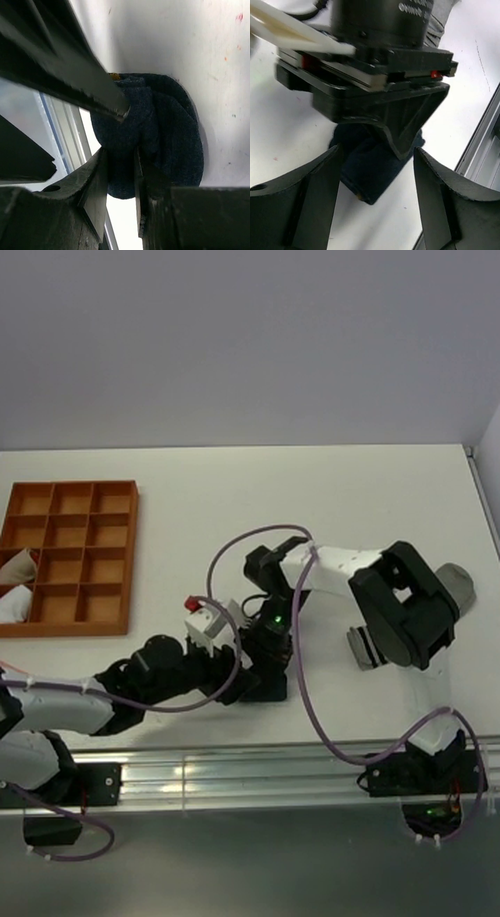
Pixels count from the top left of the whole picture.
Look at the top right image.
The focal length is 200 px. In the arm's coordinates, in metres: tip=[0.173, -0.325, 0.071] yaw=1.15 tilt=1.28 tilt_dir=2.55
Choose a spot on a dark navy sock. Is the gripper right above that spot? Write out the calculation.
Dark navy sock: pixel (371, 174)
Where the gripper would land: (357, 159)
Gap right in the picture ≈ 0.012 m
Gap up in the picture ≈ -0.013 m
Picture right, in the arm's axes = (cos(yaw), sin(yaw)) = (cos(1.15), sin(1.15)) = (0.408, 0.913)
Picture up, in the arm's axes = (-sin(yaw), cos(yaw)) = (-0.913, 0.408)
Move = gap right * picture right + gap up * picture up = 0.012 * (0.408, 0.913) + (-0.013) * (-0.913, 0.408) = (0.017, 0.006) m
New position = tip + move = (0.173, -0.325) + (0.017, 0.006) = (0.190, -0.319) m
Distance to move = sqrt(0.017^2 + 0.006^2) = 0.018 m
Lined up (within 0.02 m)? 0.018 < 0.02, so yes
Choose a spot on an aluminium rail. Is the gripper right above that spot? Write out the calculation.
Aluminium rail: pixel (490, 125)
Where the gripper would land: (357, 159)
Gap right in the picture ≈ 0.221 m
Gap up in the picture ≈ 0.076 m
Picture right, in the arm's axes = (cos(yaw), sin(yaw)) = (cos(1.15), sin(1.15)) = (0.408, 0.913)
Picture up, in the arm's axes = (-sin(yaw), cos(yaw)) = (-0.913, 0.408)
Move = gap right * picture right + gap up * picture up = 0.221 * (0.408, 0.913) + 0.076 * (-0.913, 0.408) = (0.021, 0.233) m
New position = tip + move = (0.173, -0.325) + (0.021, 0.233) = (0.194, -0.092) m
Distance to move = sqrt(0.021^2 + 0.233^2) = 0.234 m
Lined up (within 0.02 m)? 0.234 >= 0.02, so no
